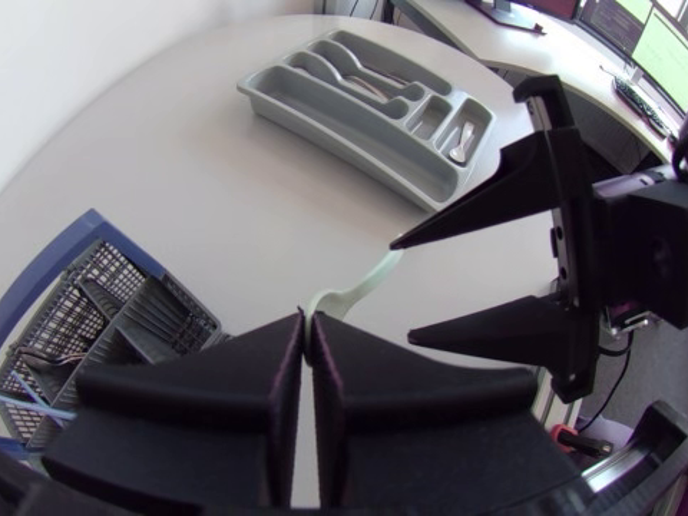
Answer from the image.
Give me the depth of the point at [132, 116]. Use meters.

about 0.448 meters

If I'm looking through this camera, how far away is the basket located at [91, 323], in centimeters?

about 25.6 centimeters

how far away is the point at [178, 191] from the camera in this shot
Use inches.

about 15.4 inches

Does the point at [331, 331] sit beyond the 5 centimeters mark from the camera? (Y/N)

Y

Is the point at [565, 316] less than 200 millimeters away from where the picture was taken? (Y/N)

Y

